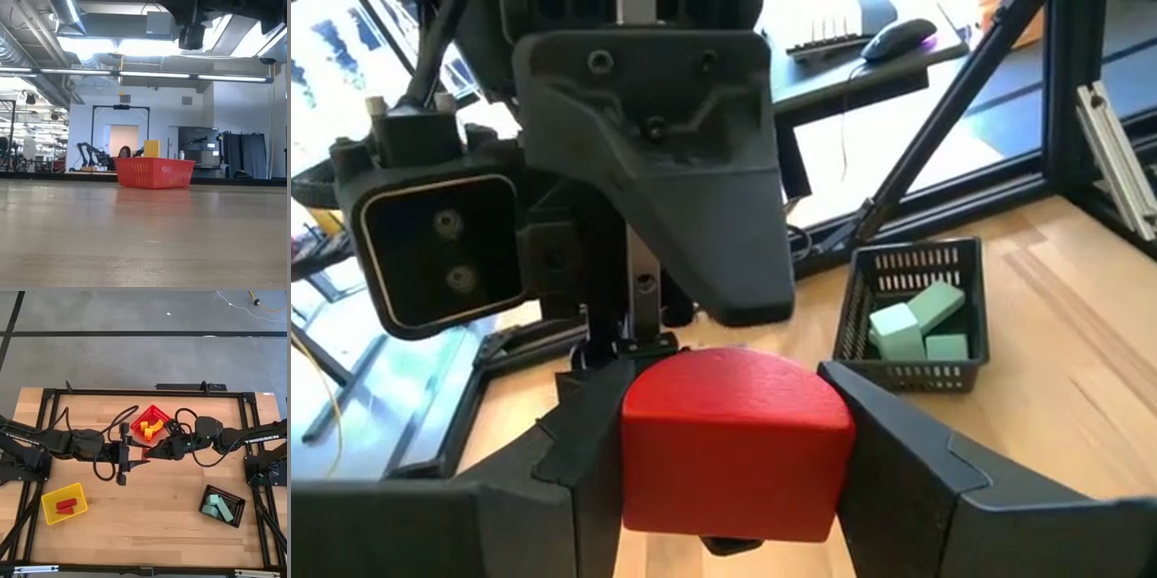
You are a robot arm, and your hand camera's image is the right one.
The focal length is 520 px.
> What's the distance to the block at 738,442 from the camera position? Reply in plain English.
The block at 738,442 appears at a camera distance of 84 millimeters.
